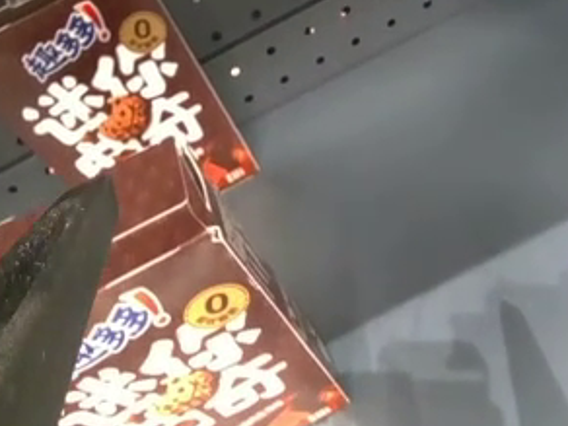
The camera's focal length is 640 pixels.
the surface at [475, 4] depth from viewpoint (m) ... 0.407
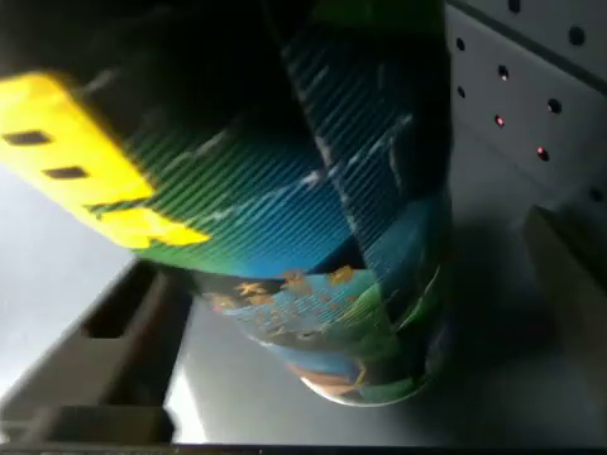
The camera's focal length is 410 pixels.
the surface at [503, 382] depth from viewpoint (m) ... 0.149
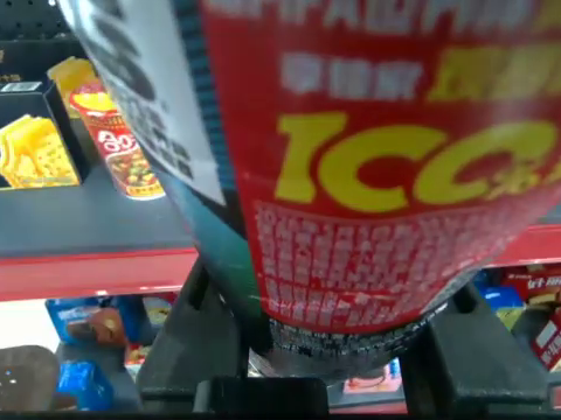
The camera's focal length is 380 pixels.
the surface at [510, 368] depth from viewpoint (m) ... 0.069
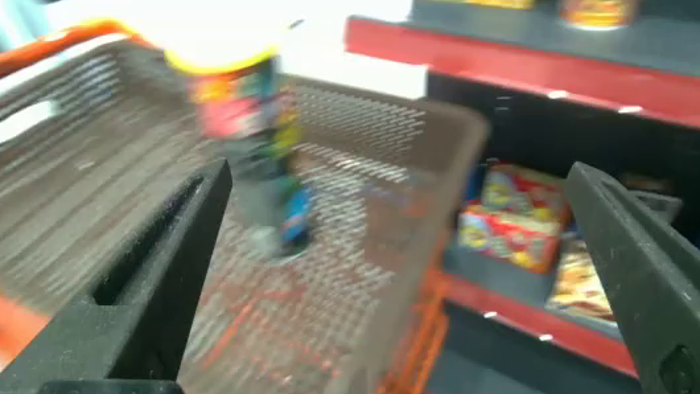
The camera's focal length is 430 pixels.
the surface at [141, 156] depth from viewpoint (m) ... 0.545
